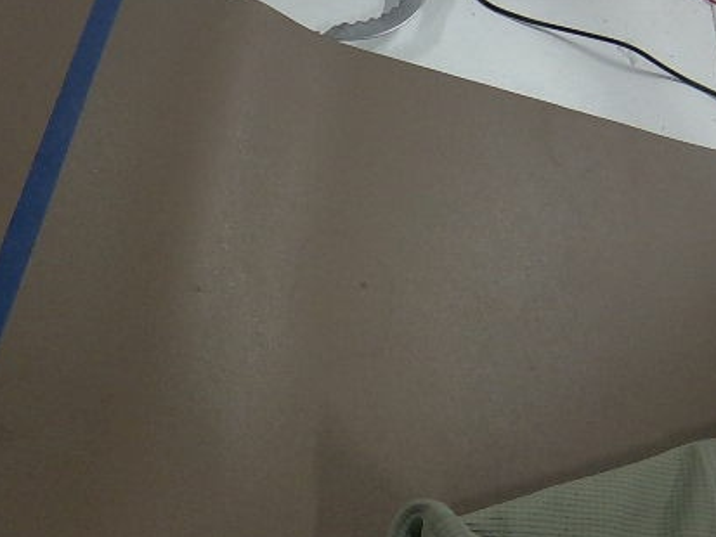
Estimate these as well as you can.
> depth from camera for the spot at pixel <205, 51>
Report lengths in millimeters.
328 mm
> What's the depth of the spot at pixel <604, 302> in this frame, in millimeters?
331 mm
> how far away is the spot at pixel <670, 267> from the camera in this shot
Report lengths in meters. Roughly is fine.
0.35 m
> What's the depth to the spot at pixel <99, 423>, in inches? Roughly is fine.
10 in
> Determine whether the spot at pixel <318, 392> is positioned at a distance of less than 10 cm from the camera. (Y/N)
N
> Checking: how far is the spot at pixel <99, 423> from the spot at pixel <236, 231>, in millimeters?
84 mm
